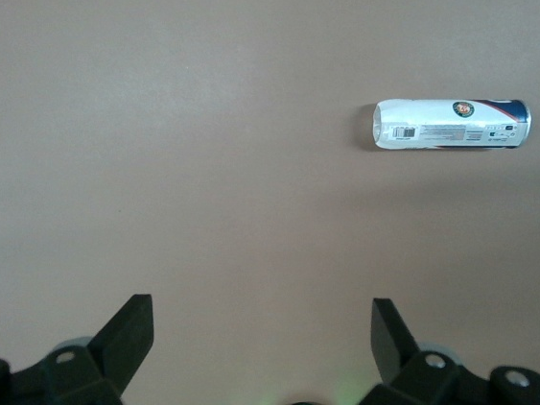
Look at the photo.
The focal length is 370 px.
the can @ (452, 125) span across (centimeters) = 6.8
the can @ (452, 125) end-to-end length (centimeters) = 22.2
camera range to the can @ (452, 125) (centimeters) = 52.9
